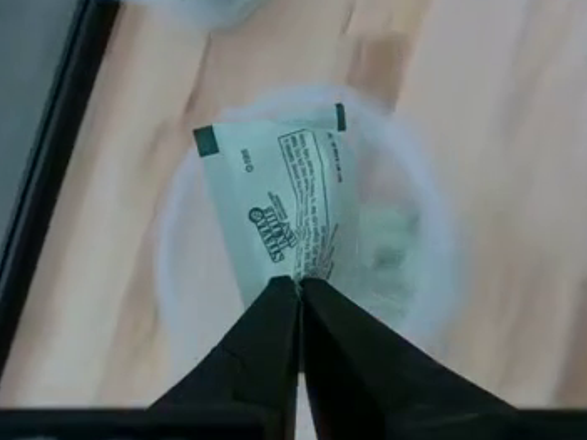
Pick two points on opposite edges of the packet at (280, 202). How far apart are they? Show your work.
True size ~ 3.0 cm
Edge pixels: (217, 218), (354, 184)
Apparent size = sqrt((354 - 217)**2 + (218 - 184)**2) = 141 px
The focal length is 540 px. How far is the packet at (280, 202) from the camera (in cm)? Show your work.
Distance from the camera = focal length * true size / apparent size = 540 * 3.0 / 141 = 11.5 cm
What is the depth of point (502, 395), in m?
0.204
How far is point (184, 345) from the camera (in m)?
0.296
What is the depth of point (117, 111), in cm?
36.6
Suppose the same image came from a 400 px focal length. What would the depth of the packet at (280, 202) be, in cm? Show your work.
Distance from the camera = focal length * true size / apparent size = 400 * 3.0 / 141 = 8.5 cm
